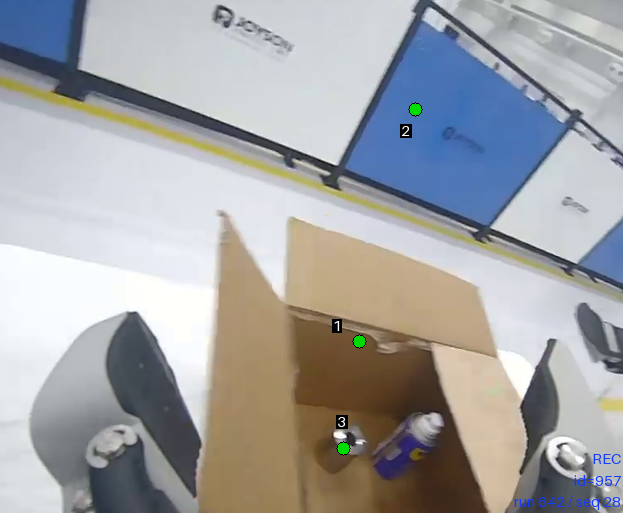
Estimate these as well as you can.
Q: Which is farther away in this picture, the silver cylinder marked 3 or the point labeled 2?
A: the point labeled 2
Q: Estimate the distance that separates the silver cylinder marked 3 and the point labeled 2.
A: 257.6 cm
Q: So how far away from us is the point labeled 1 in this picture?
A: 42.3 cm
